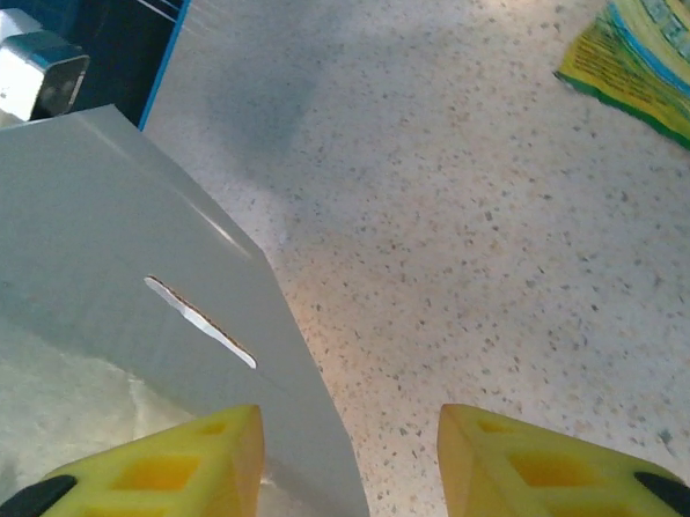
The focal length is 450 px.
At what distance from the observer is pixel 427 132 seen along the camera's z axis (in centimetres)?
25.9

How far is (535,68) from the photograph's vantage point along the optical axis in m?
0.219

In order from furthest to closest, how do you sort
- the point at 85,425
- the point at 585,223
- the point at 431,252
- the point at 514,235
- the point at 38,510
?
1. the point at 431,252
2. the point at 514,235
3. the point at 585,223
4. the point at 85,425
5. the point at 38,510

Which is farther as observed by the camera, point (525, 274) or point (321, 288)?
point (321, 288)

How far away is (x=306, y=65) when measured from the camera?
14.78 inches

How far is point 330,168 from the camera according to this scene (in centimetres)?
31.8

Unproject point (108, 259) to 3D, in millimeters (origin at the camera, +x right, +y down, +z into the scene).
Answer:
(-79, 0, 150)

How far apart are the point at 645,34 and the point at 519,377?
0.140m

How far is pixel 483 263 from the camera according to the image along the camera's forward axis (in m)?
0.214

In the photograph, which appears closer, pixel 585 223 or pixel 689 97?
pixel 689 97

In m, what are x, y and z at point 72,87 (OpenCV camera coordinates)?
(-0.162, -0.102, 0.266)

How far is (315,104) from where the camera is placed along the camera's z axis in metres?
0.351

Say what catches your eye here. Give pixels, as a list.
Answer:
- slit [199,322]

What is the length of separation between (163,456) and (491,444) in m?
0.052

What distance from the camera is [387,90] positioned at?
0.294 metres

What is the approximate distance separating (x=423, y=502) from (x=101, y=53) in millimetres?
742

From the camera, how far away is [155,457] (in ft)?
0.233

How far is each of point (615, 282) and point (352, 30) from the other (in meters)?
0.265
